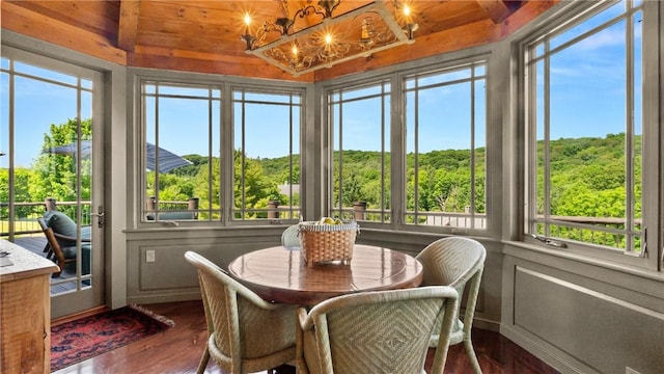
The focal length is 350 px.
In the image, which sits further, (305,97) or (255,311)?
(305,97)

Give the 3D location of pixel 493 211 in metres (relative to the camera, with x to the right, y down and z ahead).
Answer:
(1.32, 0.20, 2.89)

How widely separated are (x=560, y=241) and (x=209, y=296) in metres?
2.22

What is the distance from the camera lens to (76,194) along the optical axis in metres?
3.21

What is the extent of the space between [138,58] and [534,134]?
3.62 meters

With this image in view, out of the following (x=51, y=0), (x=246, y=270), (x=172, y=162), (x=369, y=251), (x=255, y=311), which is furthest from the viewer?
(x=172, y=162)

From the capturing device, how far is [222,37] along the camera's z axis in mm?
3545

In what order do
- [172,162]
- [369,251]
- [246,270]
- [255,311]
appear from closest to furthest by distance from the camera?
[255,311], [246,270], [369,251], [172,162]

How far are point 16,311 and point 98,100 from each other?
8.27ft

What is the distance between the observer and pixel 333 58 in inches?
93.7

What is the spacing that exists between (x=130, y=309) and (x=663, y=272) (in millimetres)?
3925

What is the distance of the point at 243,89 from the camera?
3.81 metres

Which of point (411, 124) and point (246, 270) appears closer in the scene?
point (246, 270)

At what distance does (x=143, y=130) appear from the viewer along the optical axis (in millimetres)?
3537

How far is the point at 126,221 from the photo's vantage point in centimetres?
342

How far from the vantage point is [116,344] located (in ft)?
8.54

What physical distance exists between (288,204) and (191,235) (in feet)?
3.43

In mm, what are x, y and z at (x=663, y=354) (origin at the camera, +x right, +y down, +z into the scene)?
(1548, 782, 1646)

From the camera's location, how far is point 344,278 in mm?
1689

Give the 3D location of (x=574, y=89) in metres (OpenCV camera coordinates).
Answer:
(1.60, -0.64, 2.33)

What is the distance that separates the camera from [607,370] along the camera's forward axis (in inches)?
75.7

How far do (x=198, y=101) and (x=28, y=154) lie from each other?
1496 millimetres

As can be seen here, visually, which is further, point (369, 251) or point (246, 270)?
point (369, 251)
